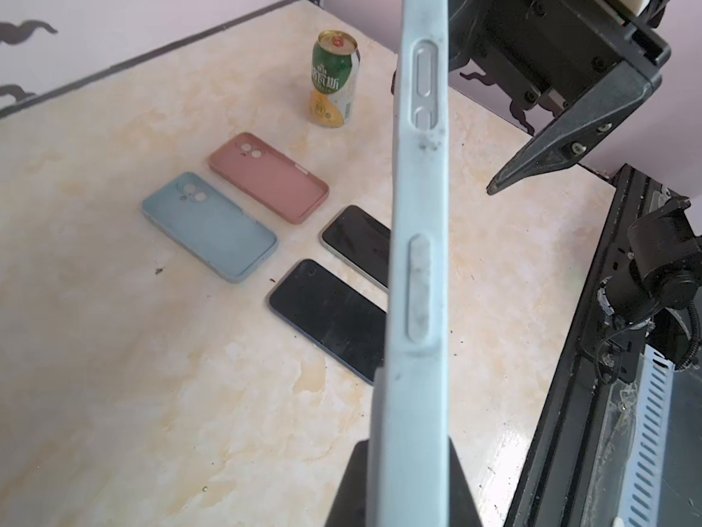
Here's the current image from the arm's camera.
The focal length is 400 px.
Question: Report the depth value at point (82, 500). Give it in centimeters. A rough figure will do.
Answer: 34 centimeters

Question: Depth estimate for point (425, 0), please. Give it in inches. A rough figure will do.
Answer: 3 inches

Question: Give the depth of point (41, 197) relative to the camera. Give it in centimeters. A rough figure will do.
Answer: 48 centimeters

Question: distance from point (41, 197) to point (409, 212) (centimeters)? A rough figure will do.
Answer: 54 centimeters

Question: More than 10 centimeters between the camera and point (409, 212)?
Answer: no

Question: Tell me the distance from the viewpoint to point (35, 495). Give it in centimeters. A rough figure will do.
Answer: 34 centimeters

